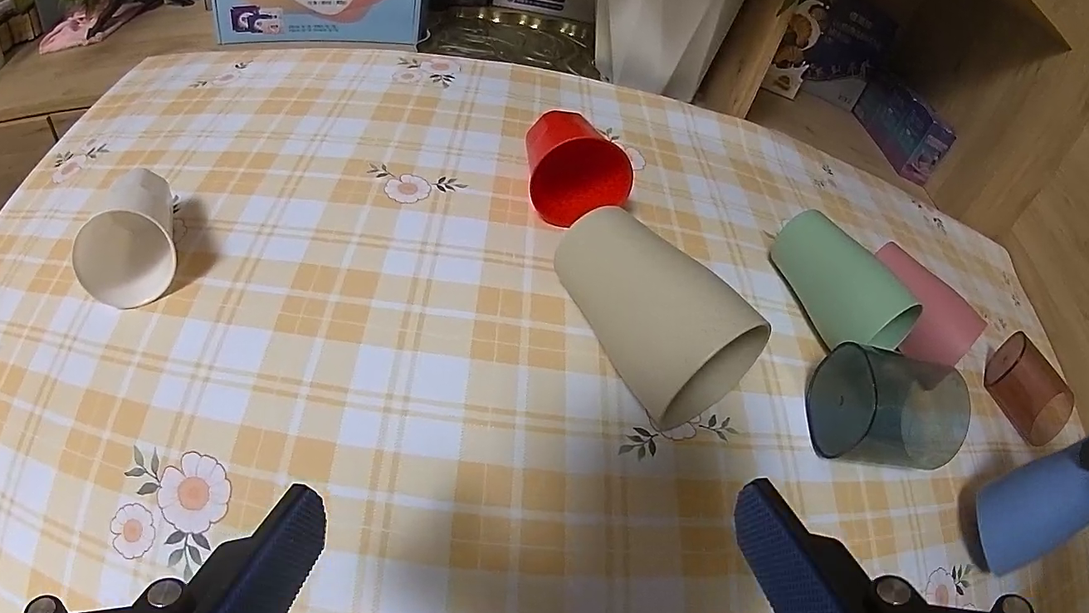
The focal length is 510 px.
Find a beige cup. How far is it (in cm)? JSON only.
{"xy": [676, 331], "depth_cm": 21.1}
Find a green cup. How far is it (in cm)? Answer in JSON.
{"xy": [846, 291], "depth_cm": 27.2}
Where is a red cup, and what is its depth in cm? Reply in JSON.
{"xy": [578, 170], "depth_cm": 33.4}
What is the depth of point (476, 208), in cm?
32.0
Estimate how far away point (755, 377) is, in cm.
28.2
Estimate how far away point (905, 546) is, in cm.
22.9
